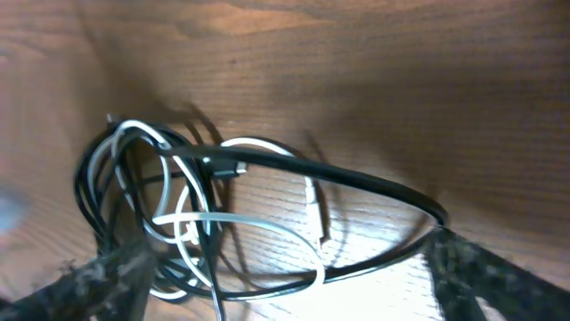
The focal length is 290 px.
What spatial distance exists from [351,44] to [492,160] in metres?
0.08

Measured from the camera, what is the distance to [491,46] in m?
0.12

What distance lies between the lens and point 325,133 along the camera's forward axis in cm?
14.7

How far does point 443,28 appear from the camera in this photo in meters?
0.12

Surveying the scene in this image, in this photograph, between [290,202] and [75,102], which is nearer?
[290,202]

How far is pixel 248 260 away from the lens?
16.9 centimetres

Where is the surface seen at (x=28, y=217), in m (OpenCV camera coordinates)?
(-0.249, 0.057, 0.281)

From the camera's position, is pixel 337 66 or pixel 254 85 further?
pixel 254 85

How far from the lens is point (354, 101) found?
5.53 inches

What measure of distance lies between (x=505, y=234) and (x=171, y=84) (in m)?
0.20

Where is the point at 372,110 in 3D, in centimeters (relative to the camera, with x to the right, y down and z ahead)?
(4.3, -2.3, 13.7)

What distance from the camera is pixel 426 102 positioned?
4.99 inches

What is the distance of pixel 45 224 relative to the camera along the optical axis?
10.57 inches

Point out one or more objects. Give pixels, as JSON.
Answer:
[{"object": "long black cord", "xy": [356, 180]}, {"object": "white cord", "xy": [223, 218]}]

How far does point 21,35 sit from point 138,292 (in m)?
0.33

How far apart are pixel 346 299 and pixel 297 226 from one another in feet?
0.14

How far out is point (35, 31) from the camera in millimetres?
271

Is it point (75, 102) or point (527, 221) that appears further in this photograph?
point (75, 102)
